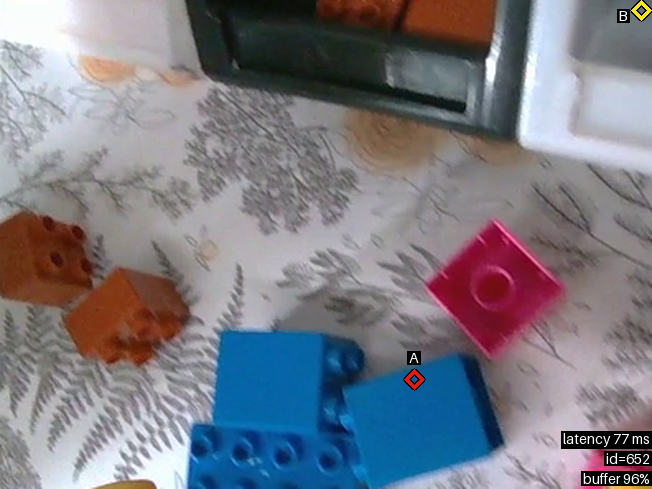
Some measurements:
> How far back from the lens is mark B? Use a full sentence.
The depth at mark B is 0.213m.
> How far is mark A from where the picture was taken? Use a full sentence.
The z-distance from the camera to mark A is 0.190m.
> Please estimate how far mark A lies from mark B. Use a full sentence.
Measured in 3D, the distance from mark A to mark B is 0.147m.
